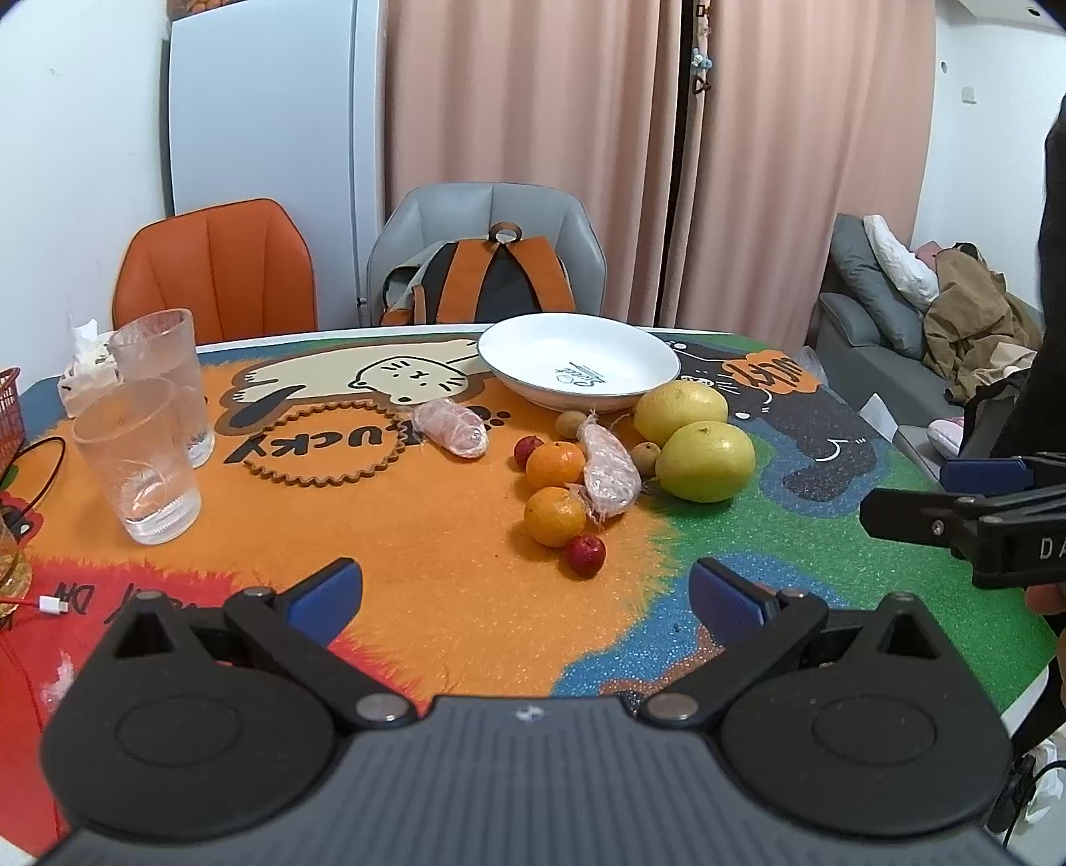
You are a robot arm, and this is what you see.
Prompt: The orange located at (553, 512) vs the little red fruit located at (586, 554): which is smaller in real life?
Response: the little red fruit

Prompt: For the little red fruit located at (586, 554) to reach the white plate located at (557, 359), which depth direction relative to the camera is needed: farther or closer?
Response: farther

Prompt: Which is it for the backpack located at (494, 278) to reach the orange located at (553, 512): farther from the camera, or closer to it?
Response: closer

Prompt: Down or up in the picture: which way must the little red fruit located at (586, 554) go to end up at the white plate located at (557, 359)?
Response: up

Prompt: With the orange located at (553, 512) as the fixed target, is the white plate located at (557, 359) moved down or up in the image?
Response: down

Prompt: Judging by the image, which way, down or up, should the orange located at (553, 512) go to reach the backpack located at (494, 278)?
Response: up

